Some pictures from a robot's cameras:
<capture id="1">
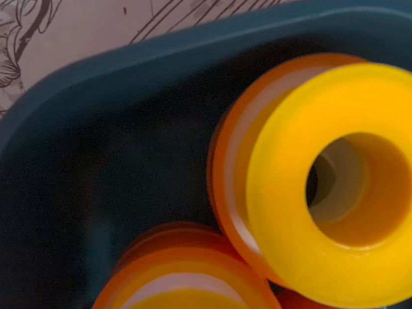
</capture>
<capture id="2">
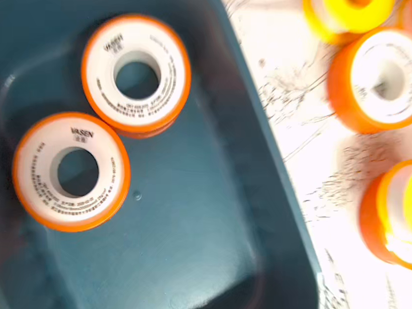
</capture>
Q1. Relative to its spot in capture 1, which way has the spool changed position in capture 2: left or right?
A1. left

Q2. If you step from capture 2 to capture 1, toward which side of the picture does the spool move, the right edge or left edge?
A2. right edge

